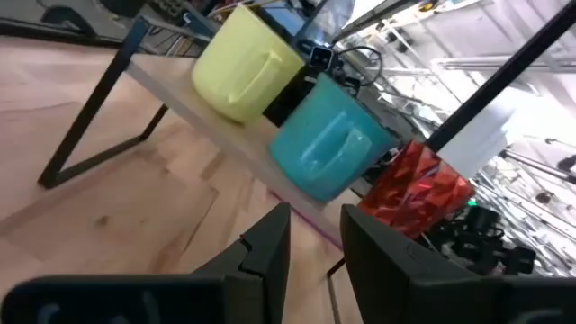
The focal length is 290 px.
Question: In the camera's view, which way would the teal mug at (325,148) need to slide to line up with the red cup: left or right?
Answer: right

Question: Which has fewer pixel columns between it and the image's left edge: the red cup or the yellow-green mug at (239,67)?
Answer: the yellow-green mug

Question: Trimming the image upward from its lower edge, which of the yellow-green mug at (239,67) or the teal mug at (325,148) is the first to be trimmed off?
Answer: the teal mug

